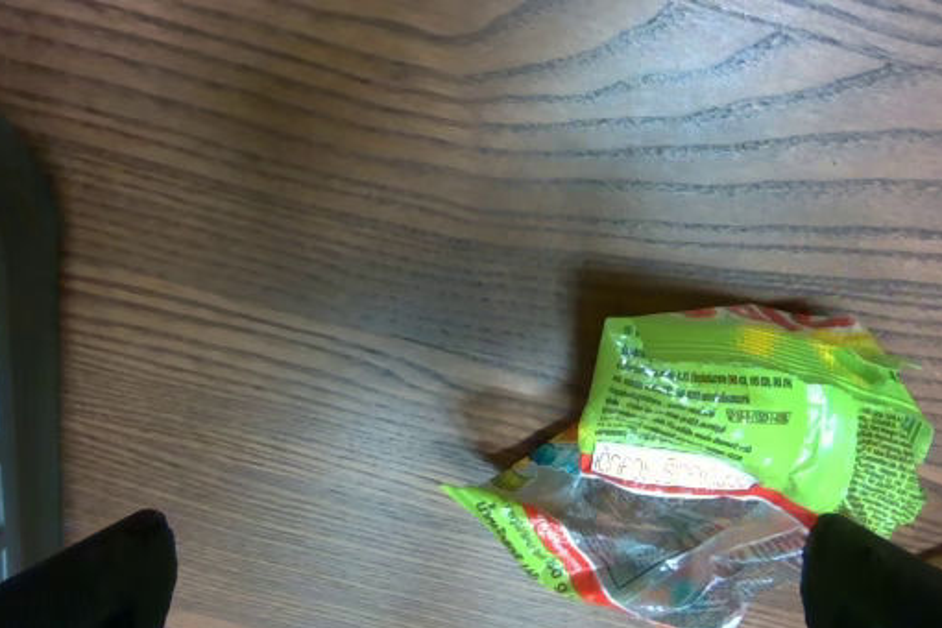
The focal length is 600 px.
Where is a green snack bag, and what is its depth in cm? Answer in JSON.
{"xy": [756, 427], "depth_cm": 16.2}
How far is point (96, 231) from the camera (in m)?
0.208
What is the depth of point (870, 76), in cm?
17.2
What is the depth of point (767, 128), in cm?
17.9
